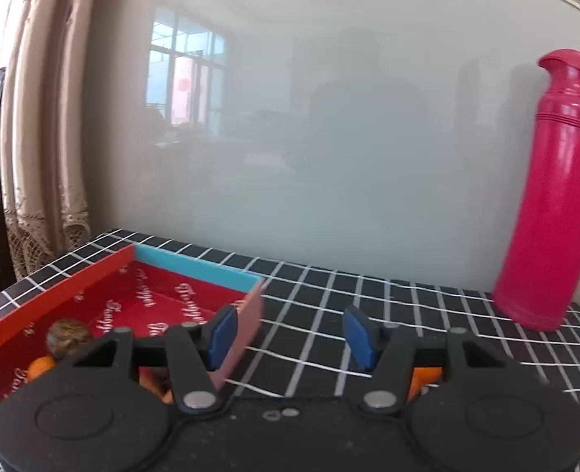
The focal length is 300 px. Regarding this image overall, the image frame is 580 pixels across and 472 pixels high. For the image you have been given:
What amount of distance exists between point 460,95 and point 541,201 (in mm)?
190

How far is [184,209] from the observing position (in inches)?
21.13

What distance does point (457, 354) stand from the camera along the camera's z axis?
70 mm

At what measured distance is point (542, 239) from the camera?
0.304 meters

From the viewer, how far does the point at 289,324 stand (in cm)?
32.5

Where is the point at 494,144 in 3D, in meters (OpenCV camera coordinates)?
(0.307, -0.138, 0.370)

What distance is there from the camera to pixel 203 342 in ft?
0.296

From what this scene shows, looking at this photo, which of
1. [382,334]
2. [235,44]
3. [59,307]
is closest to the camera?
[382,334]

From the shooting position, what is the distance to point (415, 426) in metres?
0.046

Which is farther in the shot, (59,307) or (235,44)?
(235,44)

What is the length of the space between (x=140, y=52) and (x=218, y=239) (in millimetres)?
404

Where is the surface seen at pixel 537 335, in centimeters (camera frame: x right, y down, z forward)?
(33.9, 13.5, 30.1)

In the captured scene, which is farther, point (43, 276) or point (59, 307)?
point (43, 276)

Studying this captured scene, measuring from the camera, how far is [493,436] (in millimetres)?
38

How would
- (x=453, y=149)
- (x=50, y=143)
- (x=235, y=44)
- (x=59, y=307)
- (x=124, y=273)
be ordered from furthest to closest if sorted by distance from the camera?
(x=50, y=143) → (x=235, y=44) → (x=453, y=149) → (x=124, y=273) → (x=59, y=307)

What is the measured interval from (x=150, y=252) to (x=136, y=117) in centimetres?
33.2

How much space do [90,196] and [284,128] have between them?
0.477 meters

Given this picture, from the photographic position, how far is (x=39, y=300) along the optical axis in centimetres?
20.5

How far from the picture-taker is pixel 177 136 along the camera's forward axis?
49.8cm

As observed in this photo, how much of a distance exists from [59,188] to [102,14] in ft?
1.322

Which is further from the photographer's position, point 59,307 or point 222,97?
point 222,97

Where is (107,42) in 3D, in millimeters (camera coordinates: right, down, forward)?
(-390, -414, 469)

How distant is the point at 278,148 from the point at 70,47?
47.7cm
